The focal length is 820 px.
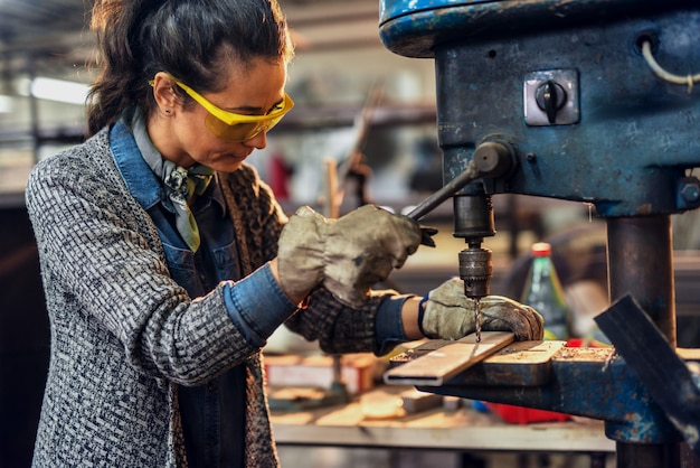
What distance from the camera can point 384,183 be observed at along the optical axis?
26.7 ft

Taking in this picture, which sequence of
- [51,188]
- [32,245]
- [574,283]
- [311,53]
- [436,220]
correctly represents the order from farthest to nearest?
[311,53]
[436,220]
[574,283]
[32,245]
[51,188]

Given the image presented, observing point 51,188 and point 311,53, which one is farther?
point 311,53

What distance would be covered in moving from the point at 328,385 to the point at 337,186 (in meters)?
0.55

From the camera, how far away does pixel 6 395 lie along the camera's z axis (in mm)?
1952

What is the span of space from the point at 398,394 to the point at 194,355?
44.0 inches

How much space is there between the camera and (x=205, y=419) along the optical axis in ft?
4.35

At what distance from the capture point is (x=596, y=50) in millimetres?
956

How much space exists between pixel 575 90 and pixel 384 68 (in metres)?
7.71

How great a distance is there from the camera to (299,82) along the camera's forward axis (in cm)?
849

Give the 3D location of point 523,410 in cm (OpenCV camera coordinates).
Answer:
(38, 38, 178)

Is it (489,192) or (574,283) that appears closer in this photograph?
(489,192)

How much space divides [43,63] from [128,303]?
19.0 ft

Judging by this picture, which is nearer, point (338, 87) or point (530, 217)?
point (530, 217)

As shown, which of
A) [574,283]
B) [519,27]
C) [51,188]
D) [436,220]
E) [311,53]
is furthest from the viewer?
[311,53]

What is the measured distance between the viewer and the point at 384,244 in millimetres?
1022

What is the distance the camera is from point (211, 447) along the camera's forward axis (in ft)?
4.39

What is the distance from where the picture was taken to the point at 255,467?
1.38 metres

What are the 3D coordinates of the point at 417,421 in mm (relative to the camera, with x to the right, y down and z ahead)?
(153, 422, 1843)

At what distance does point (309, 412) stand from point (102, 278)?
944mm

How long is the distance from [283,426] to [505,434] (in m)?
0.50

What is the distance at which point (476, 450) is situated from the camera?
1.79 m

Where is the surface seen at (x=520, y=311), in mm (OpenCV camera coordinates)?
(262, 120, 1257)
